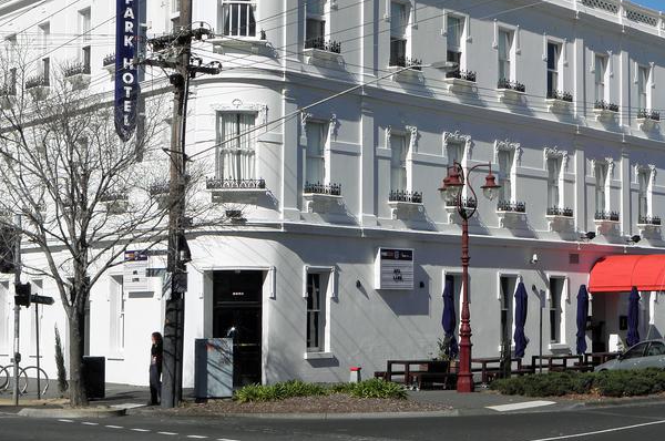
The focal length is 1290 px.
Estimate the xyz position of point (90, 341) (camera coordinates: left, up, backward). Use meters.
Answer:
(7.12, -3.56, -39.12)

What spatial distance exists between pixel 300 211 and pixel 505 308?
30.7 feet

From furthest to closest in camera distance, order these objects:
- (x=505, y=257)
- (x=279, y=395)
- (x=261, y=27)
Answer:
(x=505, y=257)
(x=261, y=27)
(x=279, y=395)

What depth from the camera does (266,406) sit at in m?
28.5

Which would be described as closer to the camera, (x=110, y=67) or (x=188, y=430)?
(x=188, y=430)

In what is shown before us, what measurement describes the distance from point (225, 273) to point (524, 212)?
11.6m

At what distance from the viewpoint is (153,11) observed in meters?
37.0

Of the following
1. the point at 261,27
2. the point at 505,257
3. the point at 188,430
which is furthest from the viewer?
the point at 505,257

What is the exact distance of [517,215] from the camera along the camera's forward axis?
41.4 meters

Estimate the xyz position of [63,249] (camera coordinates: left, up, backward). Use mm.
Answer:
(8133, -866, -40160)

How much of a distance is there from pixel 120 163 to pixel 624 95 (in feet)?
71.2

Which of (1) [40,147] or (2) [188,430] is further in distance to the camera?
(1) [40,147]

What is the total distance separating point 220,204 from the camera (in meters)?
34.0

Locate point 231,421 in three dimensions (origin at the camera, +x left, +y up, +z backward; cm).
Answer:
(204, -407, -2677)

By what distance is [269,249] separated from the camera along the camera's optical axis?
34391mm

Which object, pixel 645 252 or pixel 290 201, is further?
pixel 645 252

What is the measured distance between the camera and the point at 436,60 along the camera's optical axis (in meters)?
39.5

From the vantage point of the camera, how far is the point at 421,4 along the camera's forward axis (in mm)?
38990

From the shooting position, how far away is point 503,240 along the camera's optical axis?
134ft

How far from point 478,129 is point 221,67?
40.3 ft

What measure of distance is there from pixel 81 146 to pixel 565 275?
1832cm

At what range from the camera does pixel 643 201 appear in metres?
47.0

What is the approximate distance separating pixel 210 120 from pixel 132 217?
10.9 ft
